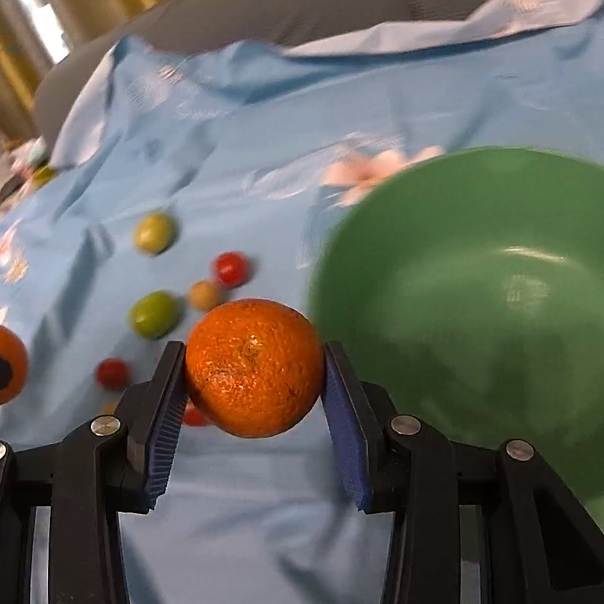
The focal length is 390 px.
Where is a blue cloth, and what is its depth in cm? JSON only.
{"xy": [251, 545], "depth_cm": 16.1}
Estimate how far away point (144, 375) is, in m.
0.28
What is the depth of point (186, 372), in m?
0.11
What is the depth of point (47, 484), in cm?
6.1
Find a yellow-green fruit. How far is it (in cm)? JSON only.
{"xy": [155, 233], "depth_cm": 37.6}
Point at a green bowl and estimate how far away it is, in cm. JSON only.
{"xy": [514, 291], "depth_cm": 20.7}
